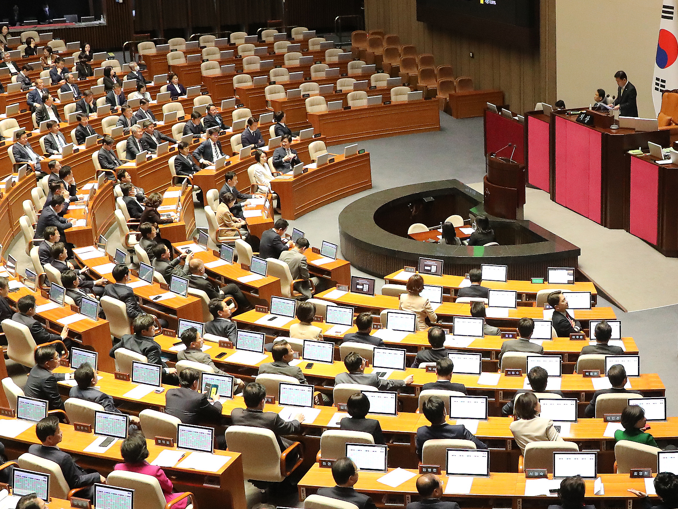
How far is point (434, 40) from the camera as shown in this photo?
27.5 metres

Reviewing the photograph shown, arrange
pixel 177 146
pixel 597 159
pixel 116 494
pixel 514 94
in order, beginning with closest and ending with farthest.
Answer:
pixel 116 494 < pixel 597 159 < pixel 177 146 < pixel 514 94

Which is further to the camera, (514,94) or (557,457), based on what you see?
(514,94)

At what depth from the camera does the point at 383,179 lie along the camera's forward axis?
2074 cm

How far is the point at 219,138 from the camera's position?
66.4ft

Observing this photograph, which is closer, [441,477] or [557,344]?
[441,477]

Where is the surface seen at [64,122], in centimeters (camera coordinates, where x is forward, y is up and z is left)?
(2227, 225, 461)

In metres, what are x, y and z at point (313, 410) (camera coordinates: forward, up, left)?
(10.44, -1.30, 0.19)

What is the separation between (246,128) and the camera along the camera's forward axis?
2096cm

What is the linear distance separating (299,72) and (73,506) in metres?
18.5

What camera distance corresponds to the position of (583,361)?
11.0 metres

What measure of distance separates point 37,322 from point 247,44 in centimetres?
1672

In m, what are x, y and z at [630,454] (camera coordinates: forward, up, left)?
(8.88, -1.48, -2.15)

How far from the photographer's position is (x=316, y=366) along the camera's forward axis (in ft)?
38.7

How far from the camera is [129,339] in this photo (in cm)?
1195

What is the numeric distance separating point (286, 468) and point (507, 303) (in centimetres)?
398

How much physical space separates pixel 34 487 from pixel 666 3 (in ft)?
41.8

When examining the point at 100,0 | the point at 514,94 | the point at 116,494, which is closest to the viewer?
the point at 116,494

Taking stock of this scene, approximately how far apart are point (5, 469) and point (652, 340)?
6.85 m

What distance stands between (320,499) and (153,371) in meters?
3.40

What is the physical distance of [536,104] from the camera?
22922mm

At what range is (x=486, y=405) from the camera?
397 inches

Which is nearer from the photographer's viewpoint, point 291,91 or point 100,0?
point 291,91
